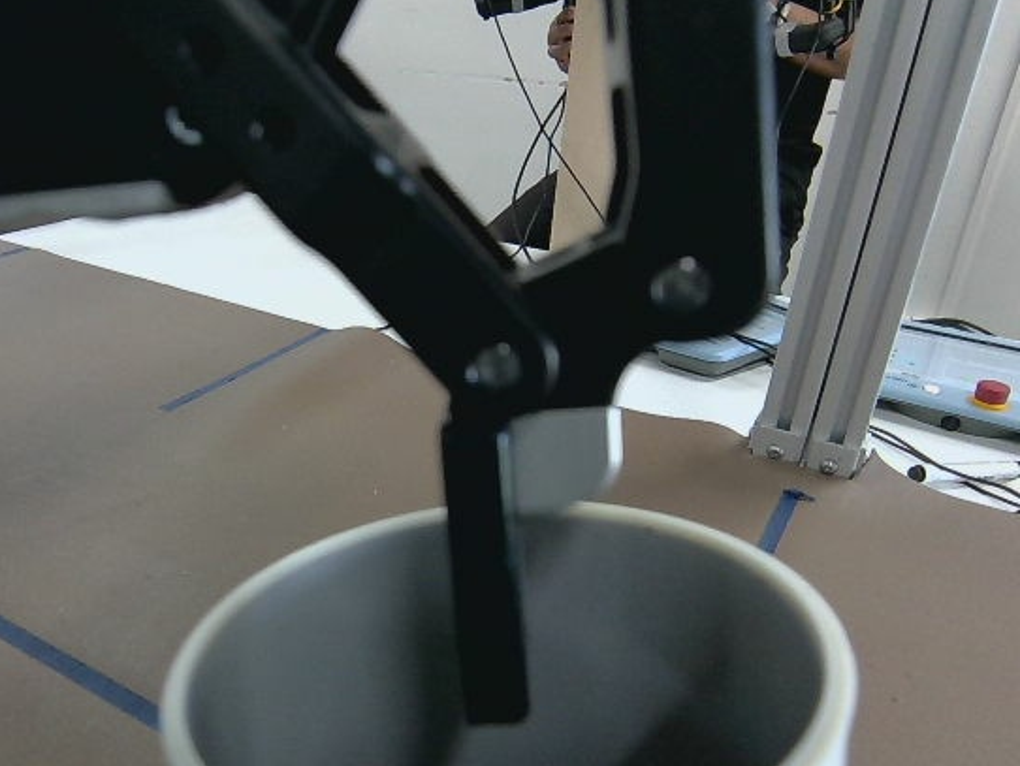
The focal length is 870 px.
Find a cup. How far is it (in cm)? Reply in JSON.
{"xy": [674, 759], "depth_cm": 14.2}
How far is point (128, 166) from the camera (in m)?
0.096
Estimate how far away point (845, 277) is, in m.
0.502
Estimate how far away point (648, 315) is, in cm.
9.9
